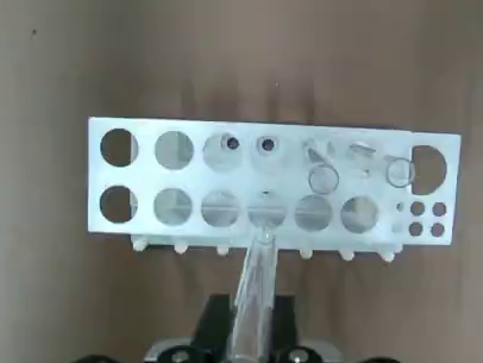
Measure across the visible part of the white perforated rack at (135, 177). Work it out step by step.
True size ≈ 22.2 cm
Edge pixels: (88, 181), (455, 198)
Apparent size = √((455 - 88)² + (198 - 181)²) = 367 px
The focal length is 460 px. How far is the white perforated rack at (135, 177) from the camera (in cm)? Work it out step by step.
Distance from the camera = focal length · true size / apparent size = 460 · 22.2 / 367 = 27.8 cm
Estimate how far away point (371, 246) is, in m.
0.283
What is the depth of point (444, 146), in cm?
28.0
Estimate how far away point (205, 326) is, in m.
0.127
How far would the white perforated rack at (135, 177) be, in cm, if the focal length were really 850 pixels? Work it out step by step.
Distance from the camera = focal length · true size / apparent size = 850 · 22.2 / 367 = 51.4 cm
